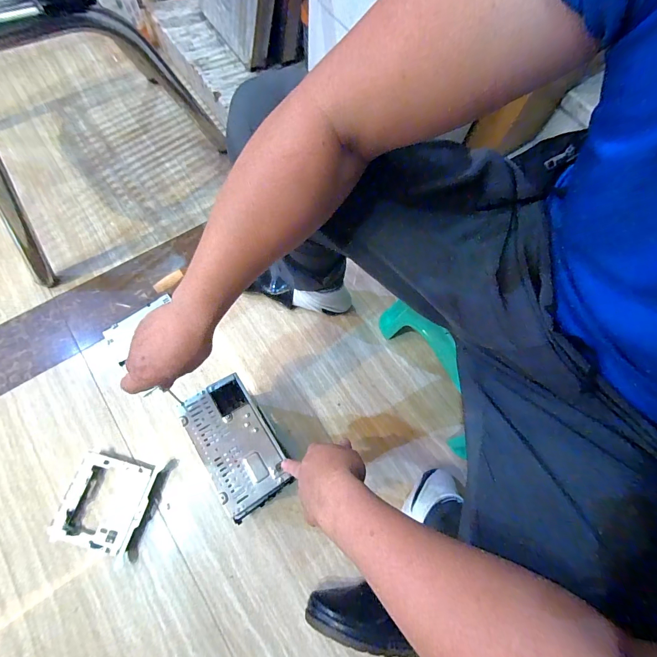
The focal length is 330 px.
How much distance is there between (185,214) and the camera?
2.752 ft

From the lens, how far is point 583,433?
0.338 m

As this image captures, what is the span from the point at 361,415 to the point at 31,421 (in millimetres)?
655

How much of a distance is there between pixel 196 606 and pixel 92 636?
17.2 centimetres

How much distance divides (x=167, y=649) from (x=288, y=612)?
20.8 centimetres

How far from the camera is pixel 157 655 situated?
1.825ft

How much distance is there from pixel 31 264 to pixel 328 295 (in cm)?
61.1

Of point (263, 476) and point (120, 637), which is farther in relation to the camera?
point (120, 637)

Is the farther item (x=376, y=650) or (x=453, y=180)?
(x=376, y=650)

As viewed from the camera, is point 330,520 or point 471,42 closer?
point 471,42

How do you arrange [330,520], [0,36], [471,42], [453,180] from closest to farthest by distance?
1. [471,42]
2. [330,520]
3. [453,180]
4. [0,36]

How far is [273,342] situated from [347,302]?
0.186 m

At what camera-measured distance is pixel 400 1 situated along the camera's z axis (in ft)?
0.649

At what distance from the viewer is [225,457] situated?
1.561 ft

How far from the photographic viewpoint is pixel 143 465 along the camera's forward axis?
62.4 centimetres

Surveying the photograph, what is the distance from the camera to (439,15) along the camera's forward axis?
7.22 inches

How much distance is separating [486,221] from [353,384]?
1.442 feet

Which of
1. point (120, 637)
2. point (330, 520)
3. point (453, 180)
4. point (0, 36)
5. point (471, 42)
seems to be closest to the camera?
point (471, 42)

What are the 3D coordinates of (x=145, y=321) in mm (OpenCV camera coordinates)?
(-200, -8, 364)

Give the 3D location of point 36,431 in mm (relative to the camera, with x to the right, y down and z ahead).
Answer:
(-571, 202, 652)

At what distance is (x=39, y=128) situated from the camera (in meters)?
0.897

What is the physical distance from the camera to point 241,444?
487mm

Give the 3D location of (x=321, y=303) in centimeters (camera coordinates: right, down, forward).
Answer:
(-1.5, -5.3, 70.5)
